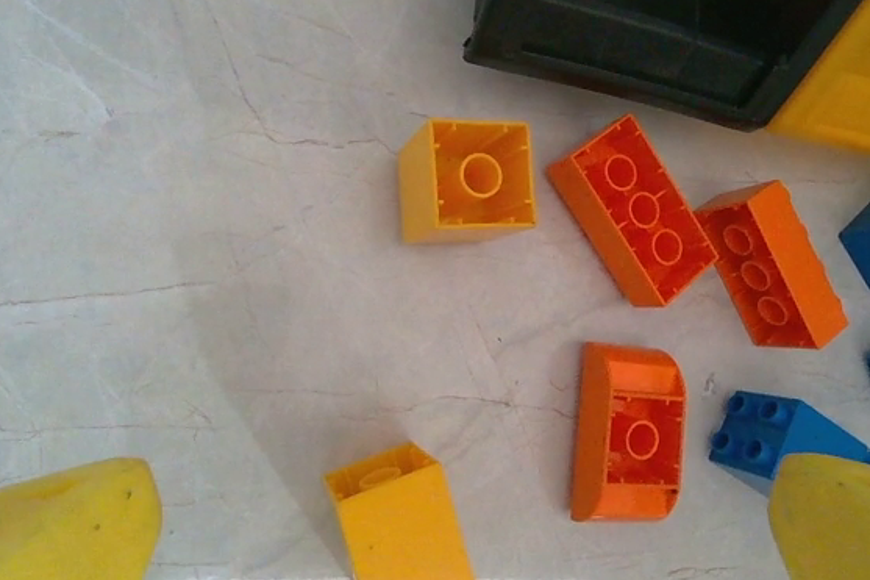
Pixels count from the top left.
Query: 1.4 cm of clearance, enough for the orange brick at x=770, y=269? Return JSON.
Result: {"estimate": false}
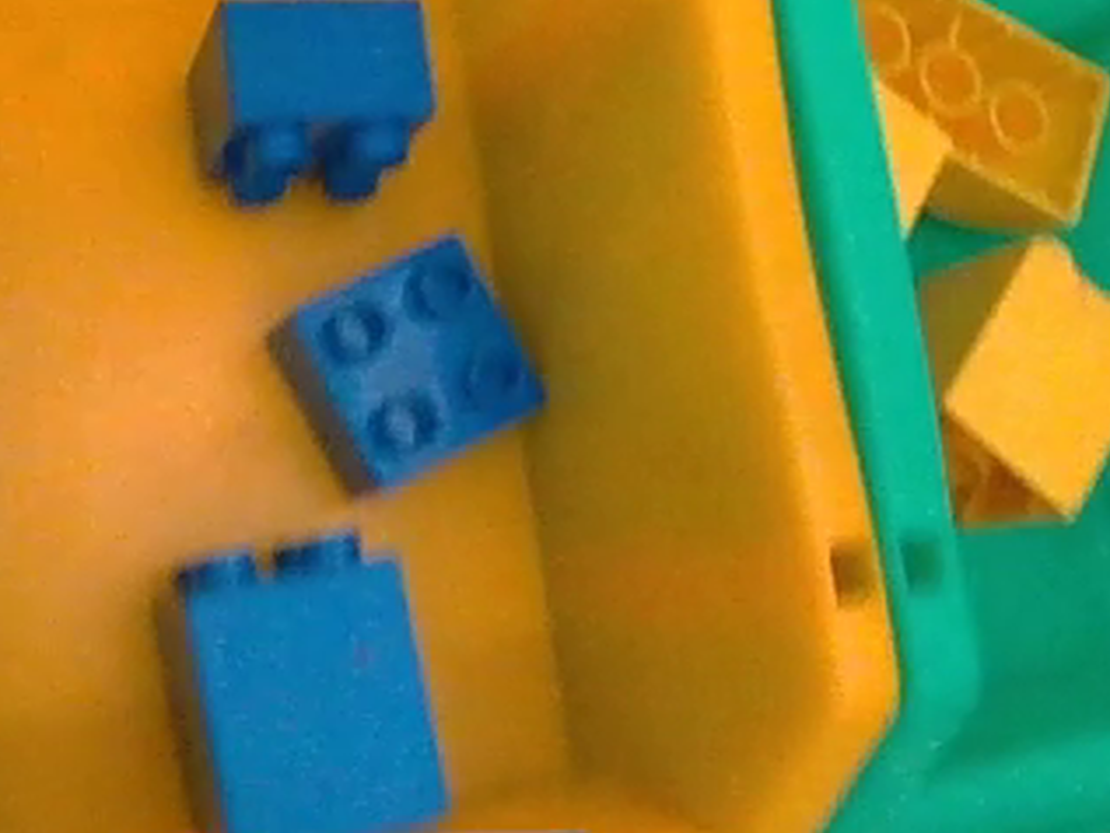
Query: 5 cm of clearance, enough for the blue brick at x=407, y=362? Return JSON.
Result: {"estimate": true}
